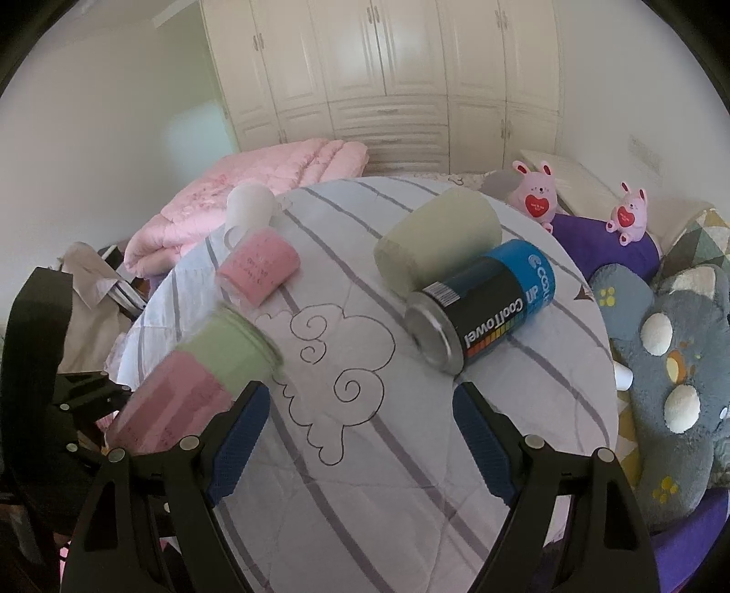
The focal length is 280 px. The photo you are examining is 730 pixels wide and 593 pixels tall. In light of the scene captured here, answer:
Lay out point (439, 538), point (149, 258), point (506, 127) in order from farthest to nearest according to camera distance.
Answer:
1. point (506, 127)
2. point (149, 258)
3. point (439, 538)

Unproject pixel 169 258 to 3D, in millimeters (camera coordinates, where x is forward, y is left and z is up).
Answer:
(917, 756, 214)

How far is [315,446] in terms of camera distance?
171mm

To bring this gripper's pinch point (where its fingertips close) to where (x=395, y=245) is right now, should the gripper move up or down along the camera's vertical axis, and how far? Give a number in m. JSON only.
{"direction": "up", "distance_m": 0.089}

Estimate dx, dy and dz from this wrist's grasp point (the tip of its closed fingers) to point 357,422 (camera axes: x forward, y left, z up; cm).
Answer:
(5.0, 0.3, -3.7)

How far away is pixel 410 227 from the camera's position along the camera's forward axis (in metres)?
0.220

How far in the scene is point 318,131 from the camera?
5.444ft

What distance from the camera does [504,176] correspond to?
102.2cm

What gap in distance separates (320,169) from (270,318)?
1.045 m

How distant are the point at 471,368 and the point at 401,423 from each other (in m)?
0.065

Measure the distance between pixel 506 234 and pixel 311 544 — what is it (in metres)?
0.347

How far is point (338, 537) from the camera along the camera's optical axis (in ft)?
0.417

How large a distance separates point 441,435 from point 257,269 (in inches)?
8.07

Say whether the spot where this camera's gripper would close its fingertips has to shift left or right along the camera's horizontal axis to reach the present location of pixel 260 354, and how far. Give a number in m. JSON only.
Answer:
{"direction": "left", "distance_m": 0.063}

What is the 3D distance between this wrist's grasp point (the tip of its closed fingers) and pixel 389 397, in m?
0.066

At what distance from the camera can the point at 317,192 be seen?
1.412 ft

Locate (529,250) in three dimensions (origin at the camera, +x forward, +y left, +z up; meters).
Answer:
(0.180, -0.127, 0.047)

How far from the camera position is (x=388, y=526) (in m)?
0.129

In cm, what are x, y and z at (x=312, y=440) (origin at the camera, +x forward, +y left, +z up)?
(17.4, 3.2, -8.6)

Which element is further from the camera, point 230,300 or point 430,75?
point 430,75

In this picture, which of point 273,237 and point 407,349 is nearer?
point 407,349

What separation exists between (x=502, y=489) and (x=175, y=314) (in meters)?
0.341

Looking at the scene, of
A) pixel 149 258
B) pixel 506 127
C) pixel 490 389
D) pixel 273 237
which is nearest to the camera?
pixel 490 389

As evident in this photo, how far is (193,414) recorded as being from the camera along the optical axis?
134mm

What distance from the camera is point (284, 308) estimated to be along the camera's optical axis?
0.860 ft

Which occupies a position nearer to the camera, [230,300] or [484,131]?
[230,300]

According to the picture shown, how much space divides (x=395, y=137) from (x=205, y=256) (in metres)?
1.737
